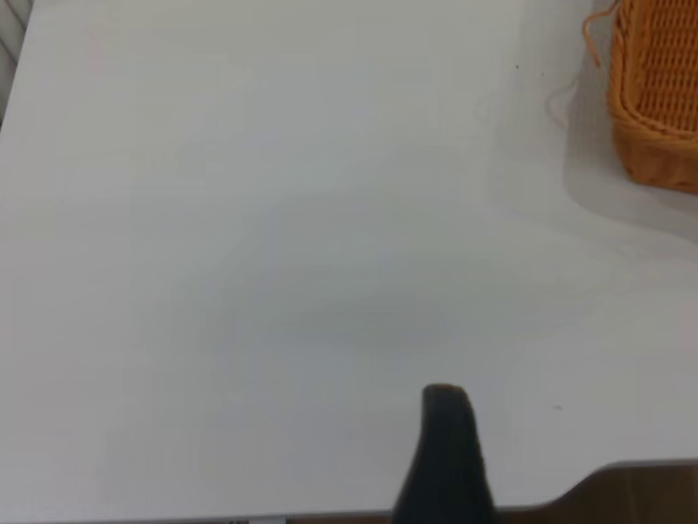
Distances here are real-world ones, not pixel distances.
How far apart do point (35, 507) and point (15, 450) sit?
0.041 meters

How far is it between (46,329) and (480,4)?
17.75 inches

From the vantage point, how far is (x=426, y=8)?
0.644m

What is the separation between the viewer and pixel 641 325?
0.495 m

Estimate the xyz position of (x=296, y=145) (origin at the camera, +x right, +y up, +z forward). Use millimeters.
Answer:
(-42, 93, 578)

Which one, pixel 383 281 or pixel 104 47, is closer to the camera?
pixel 383 281

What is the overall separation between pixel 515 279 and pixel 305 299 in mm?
152

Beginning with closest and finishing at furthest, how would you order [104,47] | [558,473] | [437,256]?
1. [558,473]
2. [437,256]
3. [104,47]

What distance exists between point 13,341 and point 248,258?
17.1 cm

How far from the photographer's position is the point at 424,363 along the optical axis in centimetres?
48.6

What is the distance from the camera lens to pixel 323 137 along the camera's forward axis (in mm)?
581

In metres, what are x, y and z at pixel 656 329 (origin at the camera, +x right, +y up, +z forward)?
(0.211, -0.047, 0.493)

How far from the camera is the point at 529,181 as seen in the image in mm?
554

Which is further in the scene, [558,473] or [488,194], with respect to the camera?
[488,194]

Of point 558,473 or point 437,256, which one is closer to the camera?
point 558,473

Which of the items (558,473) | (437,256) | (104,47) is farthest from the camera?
(104,47)

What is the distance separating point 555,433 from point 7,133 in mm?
480

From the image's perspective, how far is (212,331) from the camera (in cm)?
50.5

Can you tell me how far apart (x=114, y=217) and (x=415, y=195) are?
23.0cm

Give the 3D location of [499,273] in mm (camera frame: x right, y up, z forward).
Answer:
(109, -9, 518)

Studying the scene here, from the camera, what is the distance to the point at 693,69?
57.2 centimetres

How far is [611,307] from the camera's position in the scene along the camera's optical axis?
50.2cm

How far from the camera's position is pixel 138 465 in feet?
1.515
